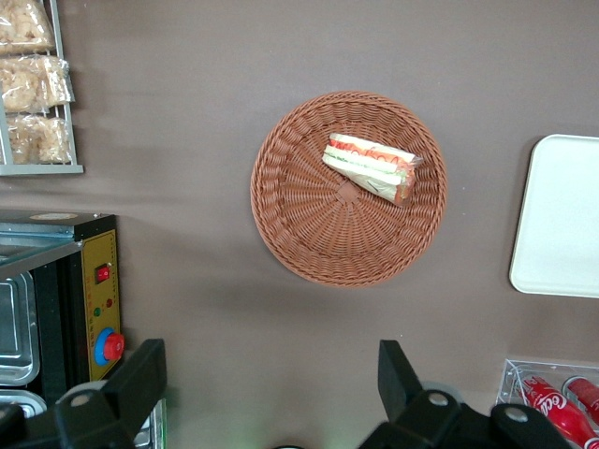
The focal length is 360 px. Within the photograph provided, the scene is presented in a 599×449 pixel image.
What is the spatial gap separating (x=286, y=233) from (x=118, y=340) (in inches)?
12.83

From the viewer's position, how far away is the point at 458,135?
57.8 cm

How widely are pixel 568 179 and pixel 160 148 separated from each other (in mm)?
664

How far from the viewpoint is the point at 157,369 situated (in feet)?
0.461

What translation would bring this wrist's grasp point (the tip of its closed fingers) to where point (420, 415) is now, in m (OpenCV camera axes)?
(0.044, -0.002, -0.067)

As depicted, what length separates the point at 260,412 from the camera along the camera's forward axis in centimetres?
66.7

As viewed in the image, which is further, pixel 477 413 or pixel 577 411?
pixel 577 411

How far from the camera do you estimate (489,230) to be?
1.987 ft

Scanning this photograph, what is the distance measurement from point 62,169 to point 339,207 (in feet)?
1.424

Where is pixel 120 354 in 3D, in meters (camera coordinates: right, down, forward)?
(-0.302, 0.207, 0.599)

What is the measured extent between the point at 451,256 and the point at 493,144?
19.4 cm

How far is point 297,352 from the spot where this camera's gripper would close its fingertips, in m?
0.510

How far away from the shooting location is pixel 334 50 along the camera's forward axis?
0.556 metres

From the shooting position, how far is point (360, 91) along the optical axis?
56.6 cm

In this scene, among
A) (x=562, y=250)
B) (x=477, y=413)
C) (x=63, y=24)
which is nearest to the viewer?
(x=477, y=413)

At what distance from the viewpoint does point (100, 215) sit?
570 mm

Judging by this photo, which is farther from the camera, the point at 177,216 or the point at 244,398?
the point at 244,398

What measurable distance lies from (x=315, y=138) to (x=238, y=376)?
43.9 cm

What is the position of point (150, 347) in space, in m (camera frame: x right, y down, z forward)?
(-0.058, 0.045, 0.137)

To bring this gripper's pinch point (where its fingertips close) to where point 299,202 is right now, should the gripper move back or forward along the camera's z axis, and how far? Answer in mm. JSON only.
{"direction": "forward", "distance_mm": 423}

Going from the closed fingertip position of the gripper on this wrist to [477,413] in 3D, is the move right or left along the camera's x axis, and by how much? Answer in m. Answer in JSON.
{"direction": "right", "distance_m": 0.064}

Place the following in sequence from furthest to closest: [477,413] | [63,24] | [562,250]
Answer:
1. [562,250]
2. [63,24]
3. [477,413]

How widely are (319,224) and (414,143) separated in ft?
0.622

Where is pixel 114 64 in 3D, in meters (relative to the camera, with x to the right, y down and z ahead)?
(-0.291, -0.257, 0.559)

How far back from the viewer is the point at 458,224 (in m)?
0.604

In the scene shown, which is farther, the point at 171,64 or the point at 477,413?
the point at 171,64

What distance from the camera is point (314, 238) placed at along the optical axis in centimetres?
59.1
